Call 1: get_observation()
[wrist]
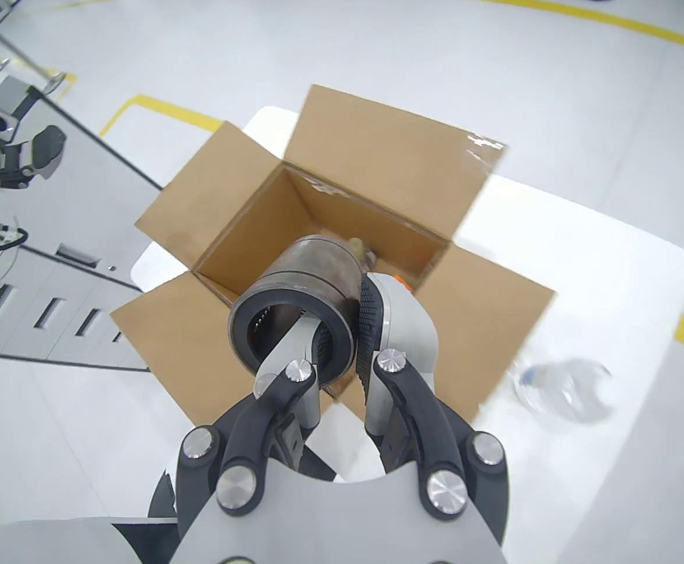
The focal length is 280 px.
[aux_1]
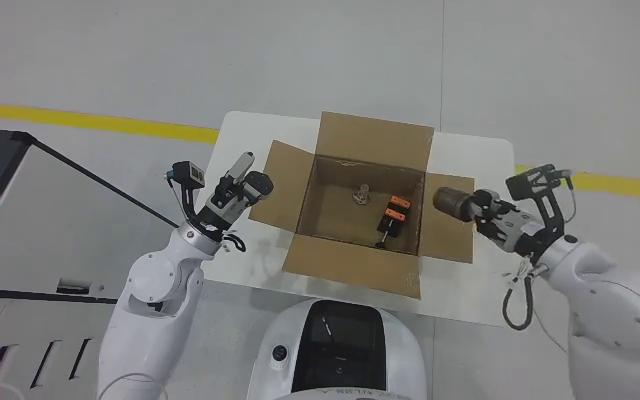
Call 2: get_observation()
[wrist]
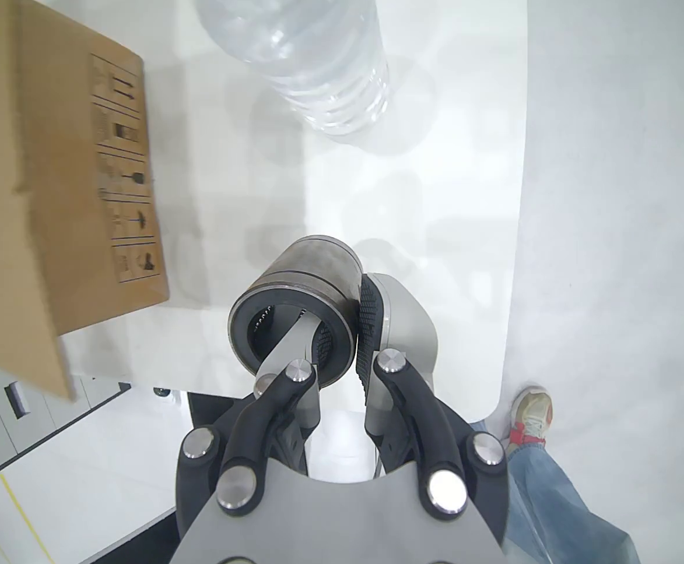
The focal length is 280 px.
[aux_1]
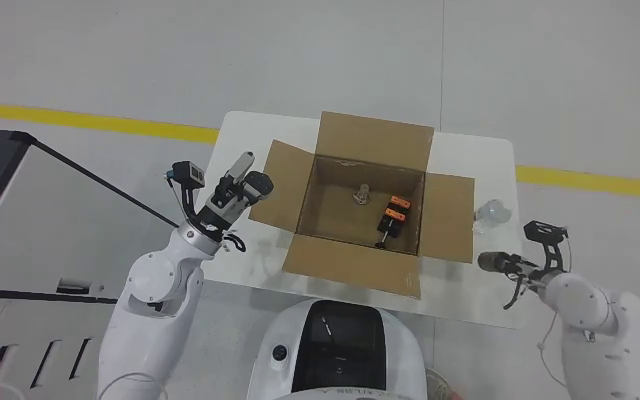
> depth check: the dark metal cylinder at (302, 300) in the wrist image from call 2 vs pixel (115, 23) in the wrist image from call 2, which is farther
Probably pixel (115, 23) in the wrist image from call 2.
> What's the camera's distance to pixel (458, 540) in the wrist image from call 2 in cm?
Close to 5.2cm.
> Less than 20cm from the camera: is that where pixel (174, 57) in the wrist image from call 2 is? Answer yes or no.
No
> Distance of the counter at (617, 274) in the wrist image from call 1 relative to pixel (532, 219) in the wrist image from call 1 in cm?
Roughly 14.9cm in a straight line.
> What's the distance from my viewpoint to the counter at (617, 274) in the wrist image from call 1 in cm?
Depth: 41.2cm.
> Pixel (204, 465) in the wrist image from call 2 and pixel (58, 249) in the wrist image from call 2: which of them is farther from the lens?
Pixel (58, 249) in the wrist image from call 2 sits farther back.
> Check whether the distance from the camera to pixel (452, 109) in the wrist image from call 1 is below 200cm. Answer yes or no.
Yes
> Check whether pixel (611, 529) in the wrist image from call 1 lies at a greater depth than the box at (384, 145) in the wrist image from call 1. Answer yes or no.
Yes
